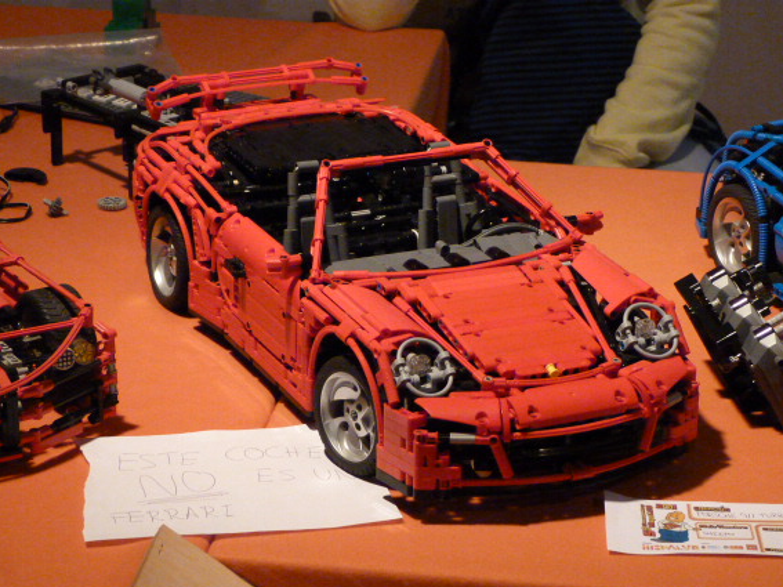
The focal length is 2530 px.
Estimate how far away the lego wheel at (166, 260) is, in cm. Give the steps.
Edge pixels: (167, 209), (167, 310)
True size ~ 7.6 cm
Apparent size = 310 - 209 = 101 px
Distance = focal length * true size / apparent size = 2530 * 7.6 / 101 = 190.4 cm
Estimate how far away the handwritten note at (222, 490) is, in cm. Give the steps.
Edge pixels: (83, 506), (386, 488)
True size ~ 19.5 cm
Apparent size = sqrt((386 - 83)**2 + (506 - 488)**2) = 304 px
Distance = focal length * true size / apparent size = 2530 * 19.5 / 304 = 162.3 cm
